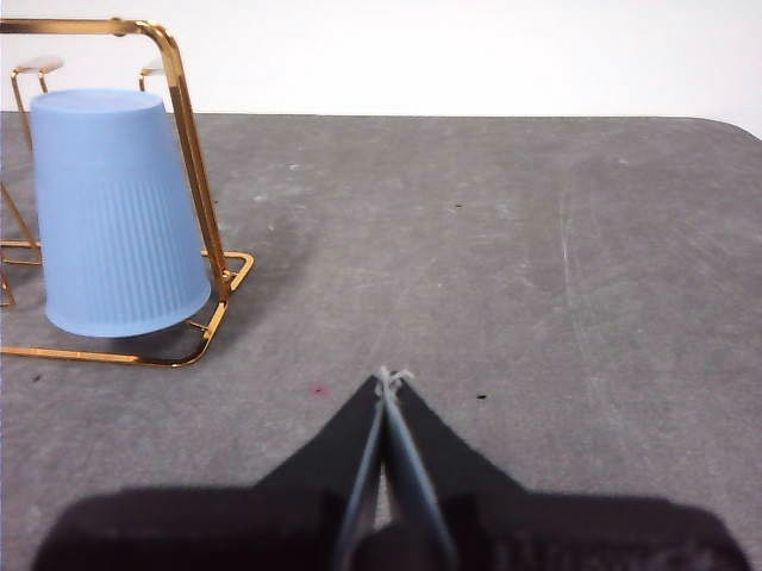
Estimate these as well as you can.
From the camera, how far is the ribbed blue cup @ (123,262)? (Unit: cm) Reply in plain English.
Relative to the camera, the ribbed blue cup @ (123,262) sits at a depth of 25.6 centimetres.
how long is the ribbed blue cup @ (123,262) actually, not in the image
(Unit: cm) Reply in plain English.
The estimate for the length of the ribbed blue cup @ (123,262) is 11.9 centimetres.
